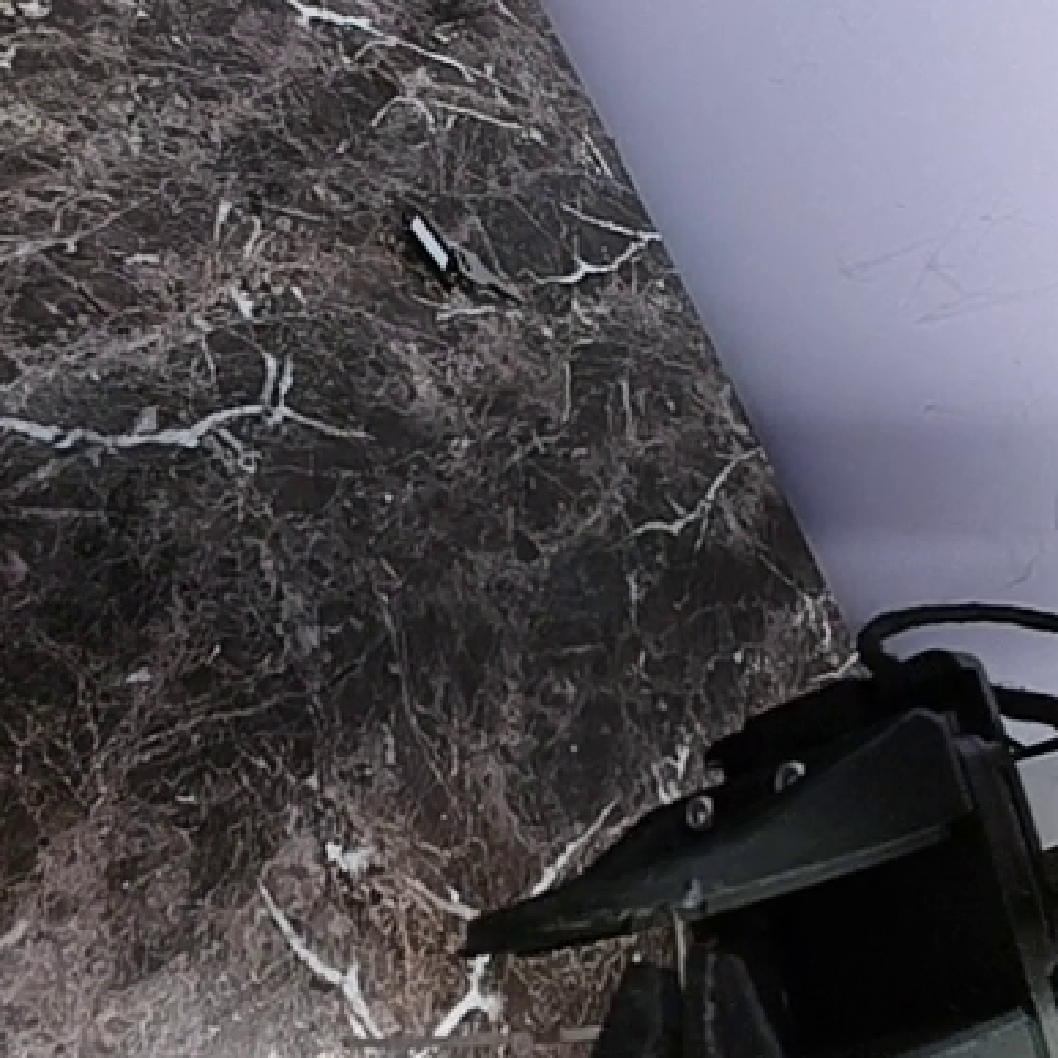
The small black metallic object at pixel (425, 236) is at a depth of 0.44 m.
